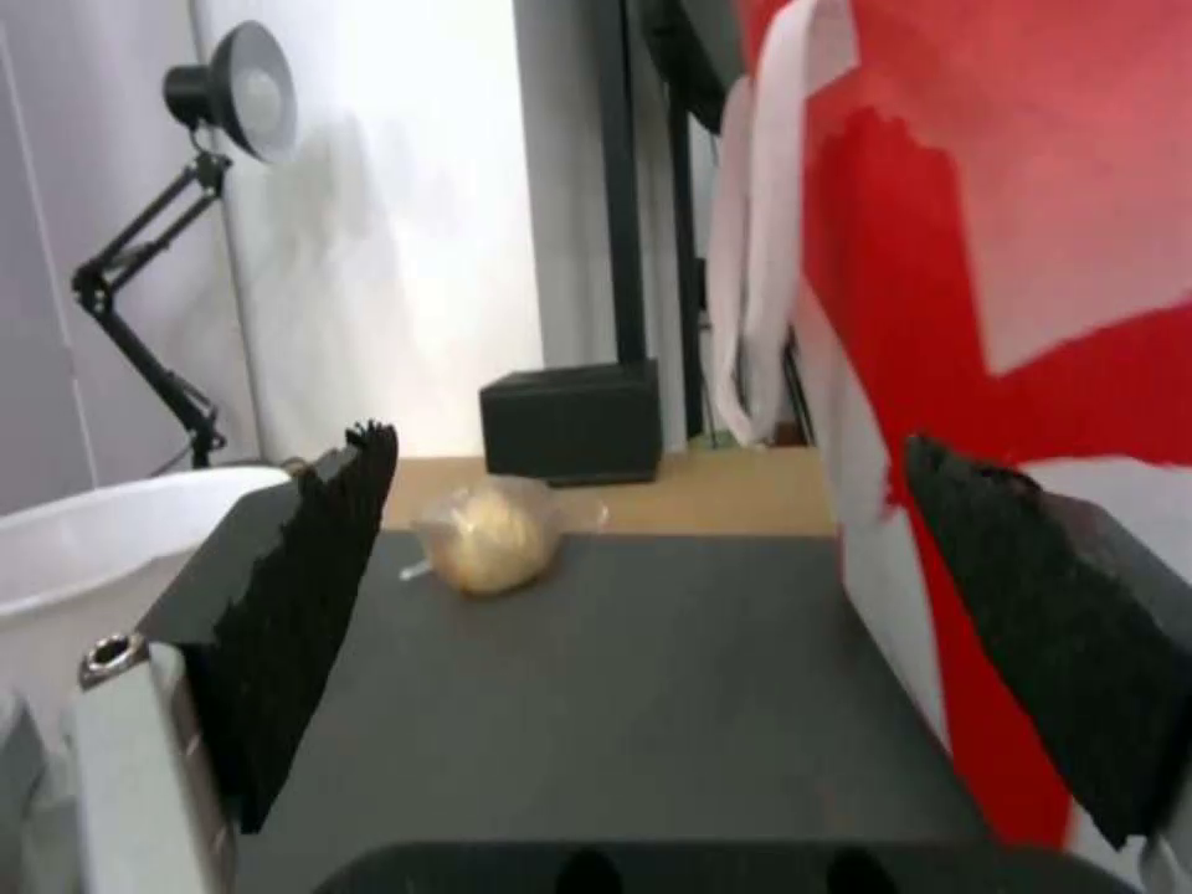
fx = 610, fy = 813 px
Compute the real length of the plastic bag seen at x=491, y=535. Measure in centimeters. 11.2 centimeters
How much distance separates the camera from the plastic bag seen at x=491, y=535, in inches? 17.9 inches
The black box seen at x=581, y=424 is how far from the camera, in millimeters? 687 millimeters
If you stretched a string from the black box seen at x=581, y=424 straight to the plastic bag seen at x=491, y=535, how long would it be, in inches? 9.8 inches
